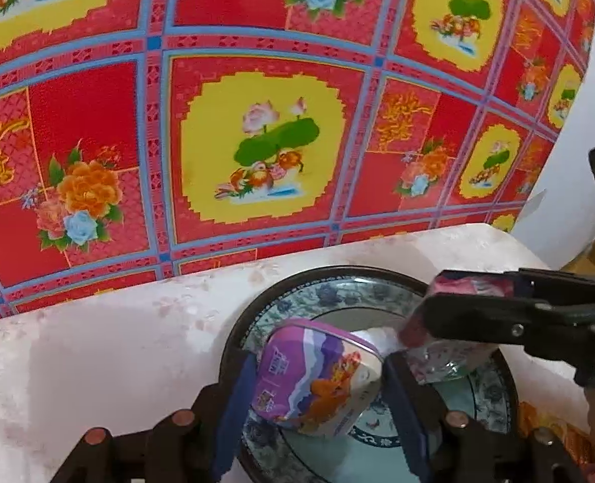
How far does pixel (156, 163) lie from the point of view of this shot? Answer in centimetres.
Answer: 17.1
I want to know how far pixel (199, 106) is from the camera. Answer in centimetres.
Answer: 16.3
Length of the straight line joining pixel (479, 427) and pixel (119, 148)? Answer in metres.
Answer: 0.208
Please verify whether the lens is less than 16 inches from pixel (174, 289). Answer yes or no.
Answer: Yes.
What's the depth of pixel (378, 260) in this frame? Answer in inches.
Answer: 10.0
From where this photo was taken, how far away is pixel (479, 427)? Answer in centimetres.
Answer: 6.1
